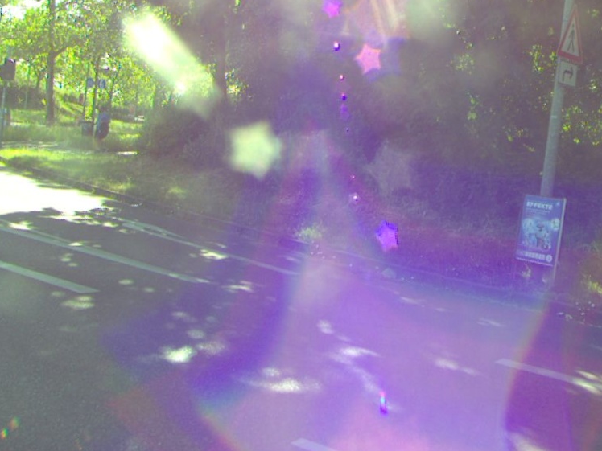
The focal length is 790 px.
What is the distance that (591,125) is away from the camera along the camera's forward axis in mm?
17202

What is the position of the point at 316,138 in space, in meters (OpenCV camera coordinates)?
(0.36, -1.80, 16.89)

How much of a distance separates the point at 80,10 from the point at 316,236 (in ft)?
96.7

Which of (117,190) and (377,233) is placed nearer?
(377,233)

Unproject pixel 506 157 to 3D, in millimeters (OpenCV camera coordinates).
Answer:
(3824, -1220, 14483)

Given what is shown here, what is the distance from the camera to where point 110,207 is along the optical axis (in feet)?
49.6

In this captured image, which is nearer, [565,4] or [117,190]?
[565,4]

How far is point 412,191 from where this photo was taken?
15583 mm

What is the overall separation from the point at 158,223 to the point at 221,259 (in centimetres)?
346

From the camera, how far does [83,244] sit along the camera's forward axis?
1020 centimetres

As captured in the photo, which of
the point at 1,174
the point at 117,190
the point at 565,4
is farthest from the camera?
the point at 1,174

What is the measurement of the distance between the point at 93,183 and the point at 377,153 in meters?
6.29

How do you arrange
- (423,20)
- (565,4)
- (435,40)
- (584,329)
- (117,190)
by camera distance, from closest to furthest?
(584,329) < (565,4) < (423,20) < (435,40) < (117,190)

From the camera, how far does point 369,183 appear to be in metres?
16.4

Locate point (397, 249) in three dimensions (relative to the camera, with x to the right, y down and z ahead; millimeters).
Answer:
(1510, 353, 12273)

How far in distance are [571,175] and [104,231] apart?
7.90 meters

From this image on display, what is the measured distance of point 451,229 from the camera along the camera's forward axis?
46.3 ft

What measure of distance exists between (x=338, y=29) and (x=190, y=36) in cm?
565

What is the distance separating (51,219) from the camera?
1221 centimetres

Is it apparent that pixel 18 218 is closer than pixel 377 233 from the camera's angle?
Yes

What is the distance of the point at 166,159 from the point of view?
69.4ft

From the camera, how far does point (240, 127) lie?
20.1m

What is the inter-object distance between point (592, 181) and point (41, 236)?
30.0 ft
